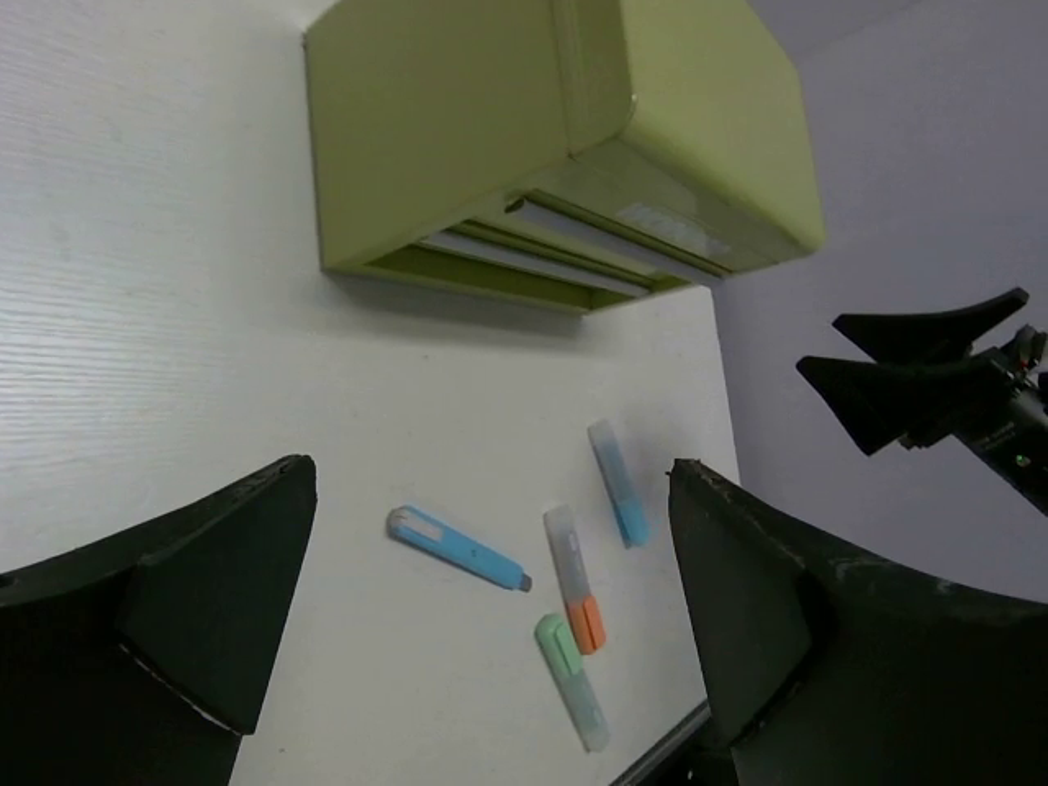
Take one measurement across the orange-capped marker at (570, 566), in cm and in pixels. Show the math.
Real span ≈ 11.3 cm
Opposite edges: (554, 510), (594, 650)
Span in pixels = √((594 − 554)² + (650 − 510)²) = 146 px
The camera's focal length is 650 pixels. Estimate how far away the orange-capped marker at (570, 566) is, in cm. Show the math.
Distance = focal length × real span / span in pixels = 650 × 11.3 / 146 = 50.3 cm
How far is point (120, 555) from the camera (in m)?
0.087
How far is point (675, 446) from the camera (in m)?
0.688
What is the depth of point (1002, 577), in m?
0.685
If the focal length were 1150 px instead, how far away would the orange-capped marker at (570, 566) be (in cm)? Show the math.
Distance = focal length × real span / span in pixels = 1150 × 11.3 / 146 = 89.0 cm
